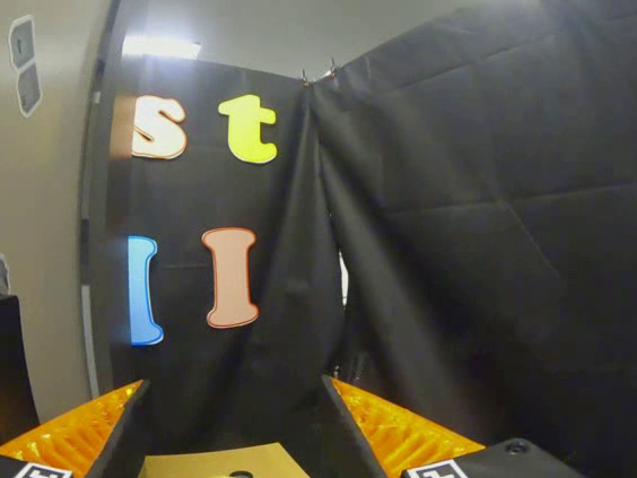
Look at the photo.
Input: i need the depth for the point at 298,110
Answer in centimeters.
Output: The camera is 123.3 centimeters from the point at 298,110.
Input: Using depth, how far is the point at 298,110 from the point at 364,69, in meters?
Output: About 0.313 meters.
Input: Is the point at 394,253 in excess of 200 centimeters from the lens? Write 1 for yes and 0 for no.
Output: 0
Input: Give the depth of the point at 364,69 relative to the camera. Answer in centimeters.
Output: About 103.0 centimeters from the camera.
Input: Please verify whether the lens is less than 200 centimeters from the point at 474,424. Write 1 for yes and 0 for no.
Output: 1
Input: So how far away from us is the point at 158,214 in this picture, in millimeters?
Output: 854 millimeters.
